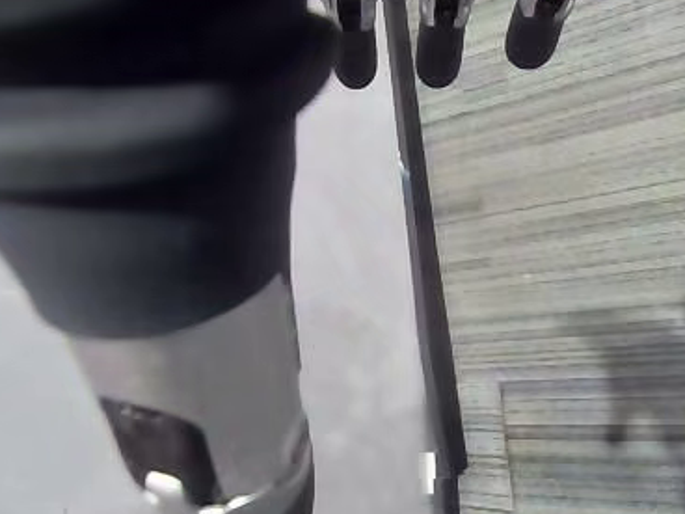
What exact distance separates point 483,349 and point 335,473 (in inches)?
10.20

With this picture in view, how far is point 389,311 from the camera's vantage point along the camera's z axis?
662 millimetres

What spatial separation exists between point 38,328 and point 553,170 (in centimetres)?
56.1

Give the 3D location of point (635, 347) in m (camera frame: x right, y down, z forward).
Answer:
(0.314, 0.096, 0.593)

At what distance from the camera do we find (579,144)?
64.7 cm

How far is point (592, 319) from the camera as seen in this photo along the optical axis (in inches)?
24.44

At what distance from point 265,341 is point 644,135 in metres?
0.655

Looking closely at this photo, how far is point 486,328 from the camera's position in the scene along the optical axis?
0.694 m

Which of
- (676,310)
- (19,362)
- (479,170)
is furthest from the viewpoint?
(479,170)

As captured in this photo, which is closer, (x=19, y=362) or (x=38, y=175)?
(x=38, y=175)

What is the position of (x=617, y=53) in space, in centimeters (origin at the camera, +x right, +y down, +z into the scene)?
(32.5, -24.2, 63.2)

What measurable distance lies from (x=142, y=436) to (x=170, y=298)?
0.021 meters

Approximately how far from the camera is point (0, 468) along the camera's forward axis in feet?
1.003

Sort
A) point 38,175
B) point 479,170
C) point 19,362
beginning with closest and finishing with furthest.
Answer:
1. point 38,175
2. point 19,362
3. point 479,170

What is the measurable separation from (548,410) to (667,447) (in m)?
0.123

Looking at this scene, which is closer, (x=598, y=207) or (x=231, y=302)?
(x=231, y=302)

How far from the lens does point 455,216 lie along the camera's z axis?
0.735 meters

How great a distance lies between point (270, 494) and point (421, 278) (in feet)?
2.168

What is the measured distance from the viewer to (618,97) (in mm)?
626

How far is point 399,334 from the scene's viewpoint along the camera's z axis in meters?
0.670

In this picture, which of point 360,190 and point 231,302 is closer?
point 231,302

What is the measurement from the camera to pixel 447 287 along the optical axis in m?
0.732

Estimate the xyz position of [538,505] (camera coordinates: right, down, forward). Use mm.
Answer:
(220, 277, 638)
